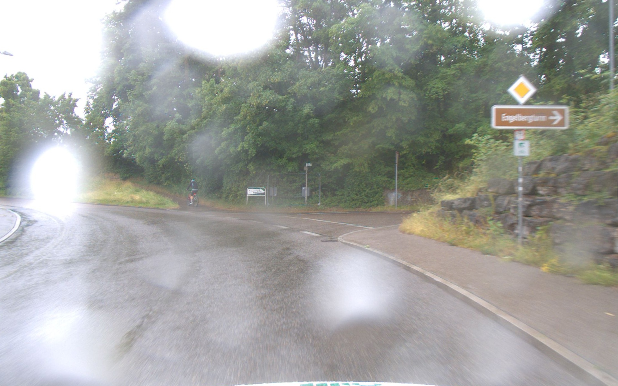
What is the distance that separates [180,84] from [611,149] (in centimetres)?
4655

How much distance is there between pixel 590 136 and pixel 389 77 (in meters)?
16.1

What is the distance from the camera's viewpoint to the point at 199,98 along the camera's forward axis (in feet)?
123

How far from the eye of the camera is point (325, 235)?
16.4 metres

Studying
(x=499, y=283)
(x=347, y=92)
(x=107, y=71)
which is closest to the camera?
(x=499, y=283)

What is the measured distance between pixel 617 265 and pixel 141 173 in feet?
165

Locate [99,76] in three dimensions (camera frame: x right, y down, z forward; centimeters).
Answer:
(-2105, -1060, 5103)

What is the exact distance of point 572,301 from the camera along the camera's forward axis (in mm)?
6610

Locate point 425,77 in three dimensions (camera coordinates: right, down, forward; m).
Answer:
(6.65, -6.41, 31.14)

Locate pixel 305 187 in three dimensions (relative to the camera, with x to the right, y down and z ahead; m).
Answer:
(-0.47, -0.13, 30.58)

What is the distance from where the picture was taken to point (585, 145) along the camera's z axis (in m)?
10.2

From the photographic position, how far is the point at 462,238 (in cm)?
1284

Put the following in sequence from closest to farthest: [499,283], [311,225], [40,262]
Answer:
[499,283], [40,262], [311,225]

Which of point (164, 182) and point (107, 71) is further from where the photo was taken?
point (107, 71)

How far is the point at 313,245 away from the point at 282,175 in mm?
17734

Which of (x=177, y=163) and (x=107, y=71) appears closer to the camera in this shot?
(x=177, y=163)

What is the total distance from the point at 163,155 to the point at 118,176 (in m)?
11.1

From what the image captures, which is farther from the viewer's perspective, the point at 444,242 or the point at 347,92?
the point at 347,92

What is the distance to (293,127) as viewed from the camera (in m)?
29.2

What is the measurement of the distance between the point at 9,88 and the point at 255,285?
58175mm

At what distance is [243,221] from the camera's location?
21884mm

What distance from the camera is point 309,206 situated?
30221mm

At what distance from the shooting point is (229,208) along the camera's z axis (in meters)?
32.9
